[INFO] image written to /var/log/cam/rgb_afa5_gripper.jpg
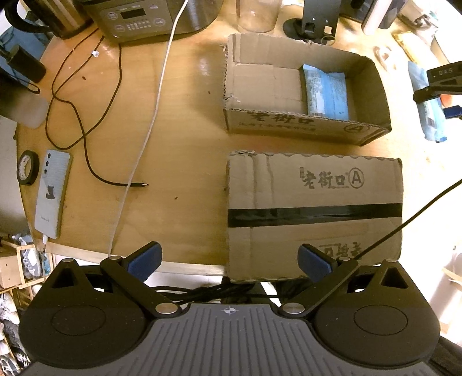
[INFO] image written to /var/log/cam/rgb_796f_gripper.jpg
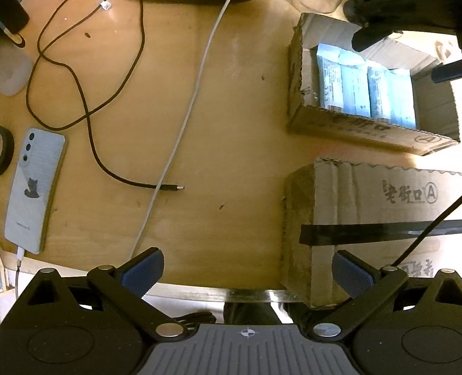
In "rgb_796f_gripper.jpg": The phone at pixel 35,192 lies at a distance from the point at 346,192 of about 36.1 cm.
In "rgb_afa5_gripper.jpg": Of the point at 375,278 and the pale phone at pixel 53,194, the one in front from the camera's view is the point at 375,278.
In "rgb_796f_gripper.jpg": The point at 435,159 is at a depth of 32.7 cm.
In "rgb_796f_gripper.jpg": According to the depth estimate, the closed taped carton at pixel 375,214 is 22.0 cm from the camera.
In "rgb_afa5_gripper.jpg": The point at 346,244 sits 20.9 cm from the camera.
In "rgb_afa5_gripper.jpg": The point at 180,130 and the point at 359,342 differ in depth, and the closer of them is the point at 359,342.
